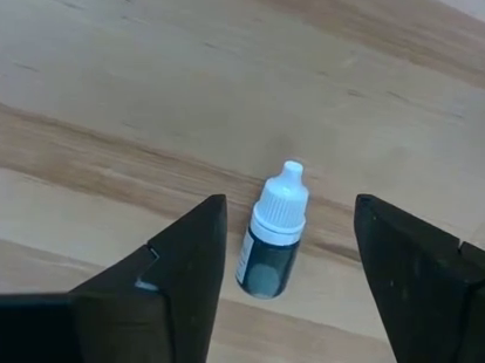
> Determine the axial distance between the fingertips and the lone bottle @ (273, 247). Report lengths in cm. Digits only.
0.9
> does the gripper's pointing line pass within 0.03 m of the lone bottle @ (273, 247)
yes
